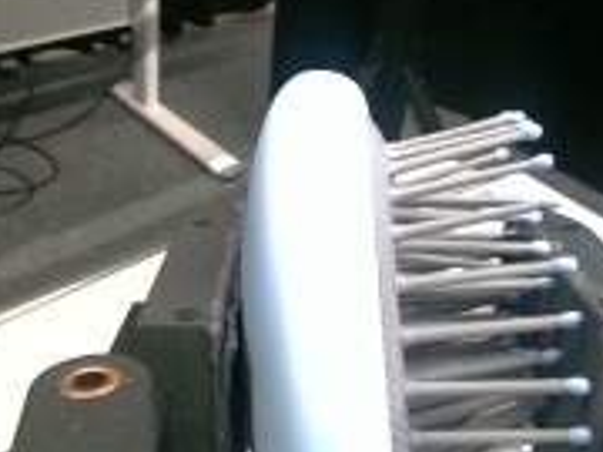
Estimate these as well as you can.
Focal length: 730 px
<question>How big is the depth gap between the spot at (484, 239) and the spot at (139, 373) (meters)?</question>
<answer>0.023 metres.</answer>
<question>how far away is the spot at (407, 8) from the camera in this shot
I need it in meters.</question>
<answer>About 1.340 metres from the camera.</answer>
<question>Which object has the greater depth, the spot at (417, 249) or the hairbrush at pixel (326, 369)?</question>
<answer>The spot at (417, 249), it's more distant.</answer>
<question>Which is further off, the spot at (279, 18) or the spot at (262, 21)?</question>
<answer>The spot at (262, 21) is the farther one.</answer>
